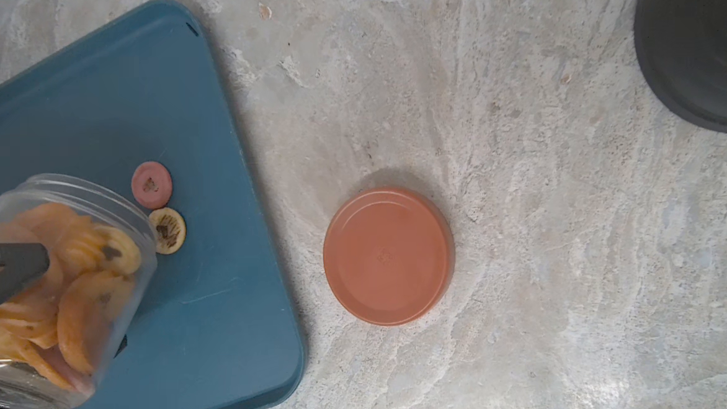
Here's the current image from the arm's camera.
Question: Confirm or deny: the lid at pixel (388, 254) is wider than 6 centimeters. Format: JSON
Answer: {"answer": true}

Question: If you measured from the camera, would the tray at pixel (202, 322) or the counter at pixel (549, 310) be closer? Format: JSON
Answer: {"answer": "counter"}

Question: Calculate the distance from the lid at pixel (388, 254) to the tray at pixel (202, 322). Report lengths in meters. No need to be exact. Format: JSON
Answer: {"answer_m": 0.15}

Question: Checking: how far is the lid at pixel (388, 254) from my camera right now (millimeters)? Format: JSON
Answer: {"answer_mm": 264}

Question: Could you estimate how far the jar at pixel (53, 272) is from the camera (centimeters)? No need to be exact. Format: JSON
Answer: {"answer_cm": 23}

